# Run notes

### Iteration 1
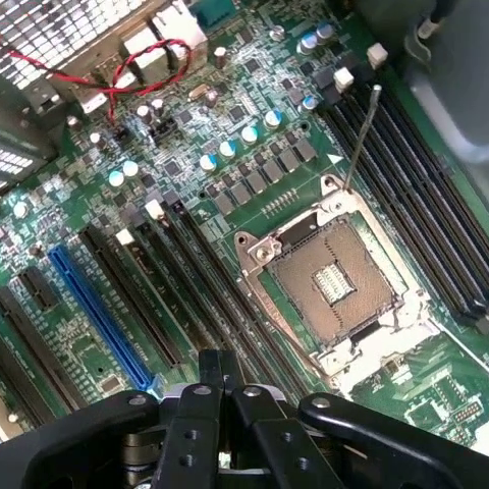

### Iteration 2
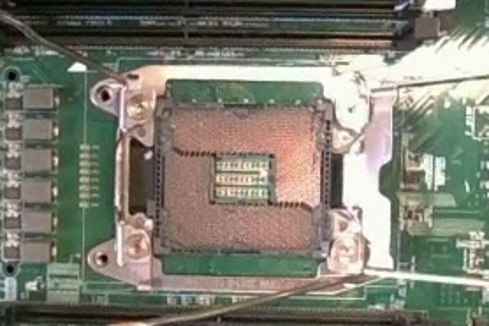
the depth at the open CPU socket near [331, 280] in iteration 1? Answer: around 21.8 cm
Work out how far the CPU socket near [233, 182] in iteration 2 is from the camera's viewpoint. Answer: around 23.4 cm
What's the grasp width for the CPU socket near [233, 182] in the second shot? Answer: around 8.6 cm
